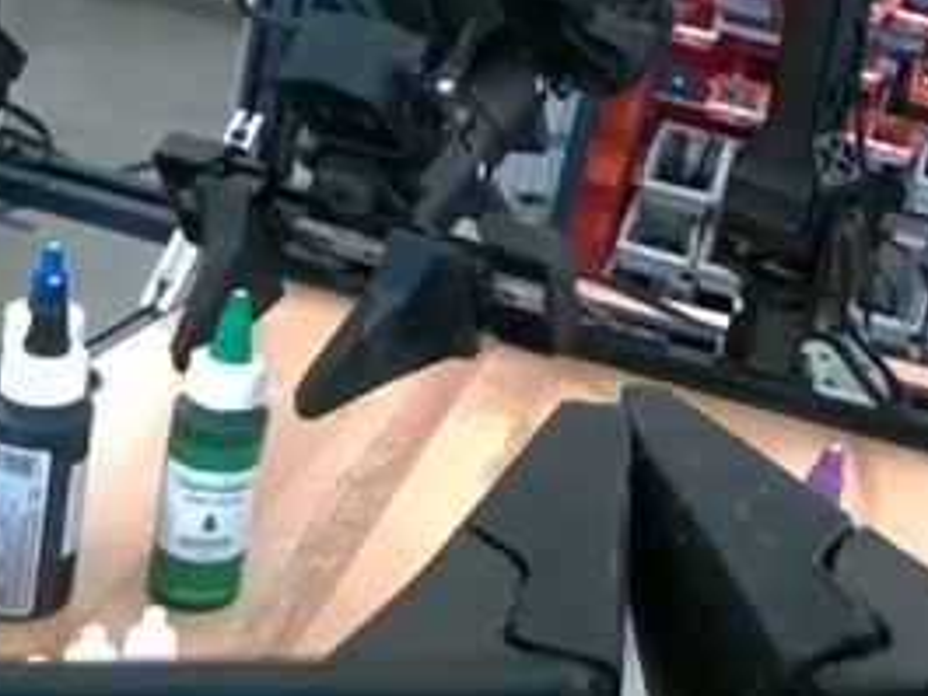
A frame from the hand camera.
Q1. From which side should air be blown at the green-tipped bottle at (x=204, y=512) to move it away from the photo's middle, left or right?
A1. Right.

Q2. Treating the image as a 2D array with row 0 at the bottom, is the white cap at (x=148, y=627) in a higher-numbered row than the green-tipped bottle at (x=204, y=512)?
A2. No.

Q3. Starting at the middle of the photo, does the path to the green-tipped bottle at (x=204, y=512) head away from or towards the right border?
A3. Away from.

